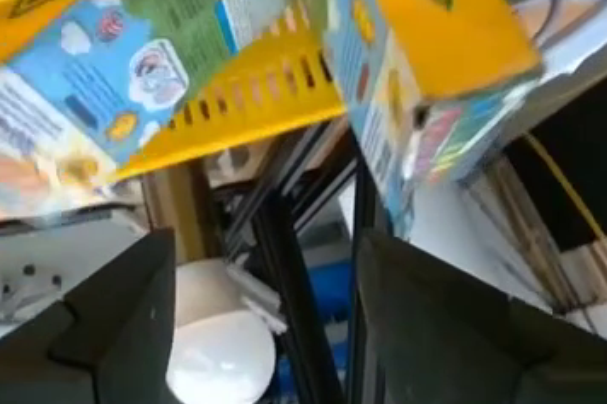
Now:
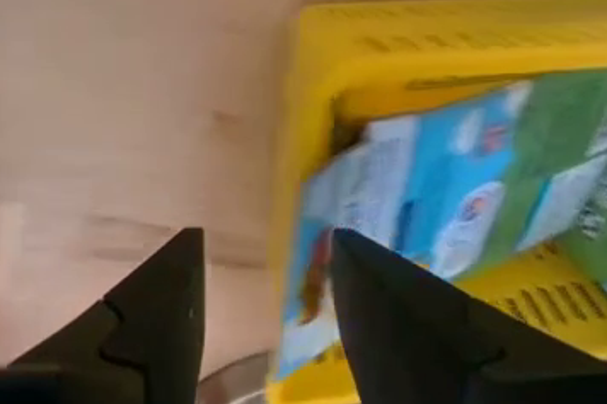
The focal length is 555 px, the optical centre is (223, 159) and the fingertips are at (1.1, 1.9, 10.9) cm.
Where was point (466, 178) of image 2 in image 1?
[113, 57]
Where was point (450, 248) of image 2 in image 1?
[152, 92]
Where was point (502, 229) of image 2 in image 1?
[199, 53]
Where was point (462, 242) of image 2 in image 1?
[161, 83]
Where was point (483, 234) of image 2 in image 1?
[179, 67]
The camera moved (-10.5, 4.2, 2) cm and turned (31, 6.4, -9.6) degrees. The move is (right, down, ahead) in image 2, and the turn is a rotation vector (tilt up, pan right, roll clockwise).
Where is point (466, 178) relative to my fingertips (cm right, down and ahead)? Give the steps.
In image 1: (113, 57)
Lens distortion: small
Without the rotation = (113, 57) rotated by (-31, -6.4, 9.6) degrees = (33, 343)
Parallax in x = 33 − 466 = -433 px
Pixels from centre = 33 − 223 = -190 px
Depth = (focal length × move right − pixels from centre × move ahead) / parallax = (555 × (-10.5) − (-190) × 2) / (-433) = (-5827.5 − (-380)) / (-433) = -5447.5 / (-433) = 12.6 cm
Right of the camera = (x − centre x) × depth / focal length = (466 − 223) × 12.6 / 555 = 5.5 cm
Down from the camera = (y − centre y) × depth / focal length = (178 − 159) × 12.6 / 555 = 0.4 cm
Offset = (right, down, depth) − fingertips = (5.5, 0.4, 12.6) − (1.1, 1.9, 10.9) = (4.4, -1.5, 1.7) cm
Between the fingers? no
